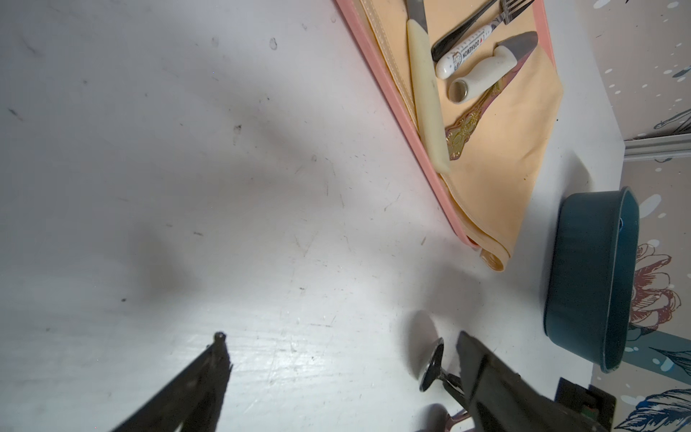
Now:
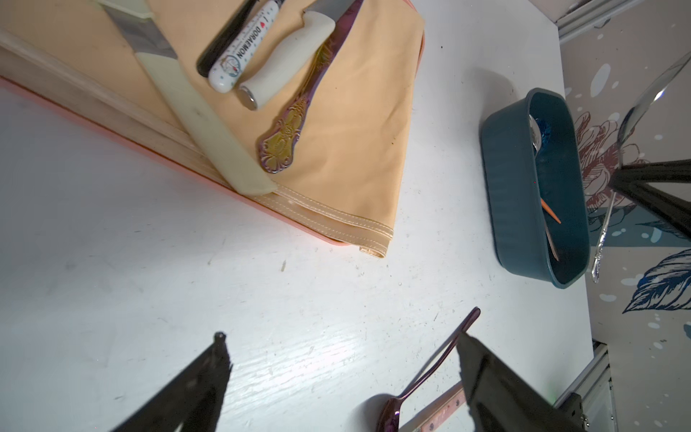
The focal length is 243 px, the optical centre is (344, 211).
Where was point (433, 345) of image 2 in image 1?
hidden
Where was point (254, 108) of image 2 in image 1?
[457, 100]
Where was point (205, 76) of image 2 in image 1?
[435, 61]
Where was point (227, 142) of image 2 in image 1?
[439, 117]
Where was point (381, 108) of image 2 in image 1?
[520, 146]
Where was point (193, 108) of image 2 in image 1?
[430, 79]
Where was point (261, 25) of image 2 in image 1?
[480, 40]
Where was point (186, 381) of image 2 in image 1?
on the gripper
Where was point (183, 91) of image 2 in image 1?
[427, 63]
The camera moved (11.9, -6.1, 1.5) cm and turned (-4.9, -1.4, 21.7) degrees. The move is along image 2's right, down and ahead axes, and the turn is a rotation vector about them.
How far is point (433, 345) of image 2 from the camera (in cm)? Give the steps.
In image 1: hidden, so can't triangulate
Estimated depth ~ 26.9 cm
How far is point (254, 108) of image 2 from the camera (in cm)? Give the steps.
In image 1: (457, 100)
Lens distortion: small
Without the rotation = (457, 100) rotated by (4.9, 1.4, -21.7) degrees = (414, 35)
Parallax in x = 414 - 254 = 160 px
Pixels from centre = 414 - 344 = 70 px
Depth = (focal length * move right - pixels from centre * move ahead) / parallax = (243 * 11.9 - 70 * 1.5) / 160 = (2891.7 - 105) / 160 = 2786.7 / 160 = 17.4 cm
